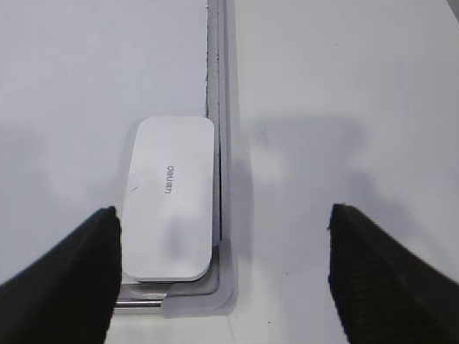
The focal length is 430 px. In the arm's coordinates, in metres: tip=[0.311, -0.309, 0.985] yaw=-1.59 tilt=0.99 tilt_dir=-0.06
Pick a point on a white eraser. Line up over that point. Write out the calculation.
White eraser: at (167, 215)
Where the gripper would land: (202, 338)
Error right in the image ≈ -0.025 m
Error up in the image ≈ 0.070 m
Image right, in the arm's axes = (cos(yaw), sin(yaw)) = (cos(-1.59), sin(-1.59)) = (-0.019, -1.000)
Image up, in the arm's axes = (-sin(yaw), cos(yaw)) = (1.000, -0.019)
Move = error right · image right + error up · image up = -0.025 · (-0.019, -1.000) + 0.070 · (1.000, -0.019) = (0.070, 0.024) m
New position = tip + move = (0.311, -0.309) + (0.070, 0.024) = (0.381, -0.285) m
Length of the move = √(0.070² + 0.024²) = 0.074 m
Lined up before moving (within 0.02 m)? 0.074 ≥ 0.02, so no
